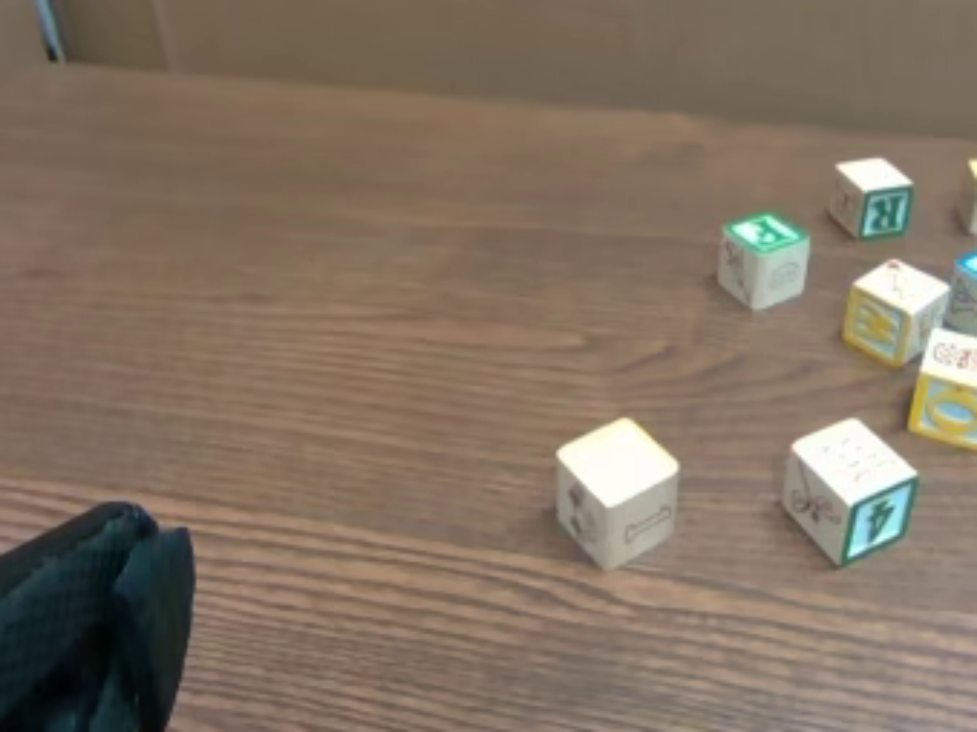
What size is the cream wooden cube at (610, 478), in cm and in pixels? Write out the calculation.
Actual size: about 4.1 cm
Edge pixels: (588, 434), (646, 550)
Apparent size = sqrt((646 - 588)^2 + (550 - 434)^2) = 130 px
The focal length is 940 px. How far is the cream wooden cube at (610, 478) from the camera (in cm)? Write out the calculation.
Distance = focal length * actual size / apparent size = 940 * 4.1 / 130 = 29.6 cm
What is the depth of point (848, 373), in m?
0.39
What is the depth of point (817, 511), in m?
0.31
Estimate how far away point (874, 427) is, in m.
0.36
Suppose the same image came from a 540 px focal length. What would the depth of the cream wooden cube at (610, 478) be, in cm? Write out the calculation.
Distance = focal length * actual size / apparent size = 540 * 4.1 / 130 = 17.0 cm
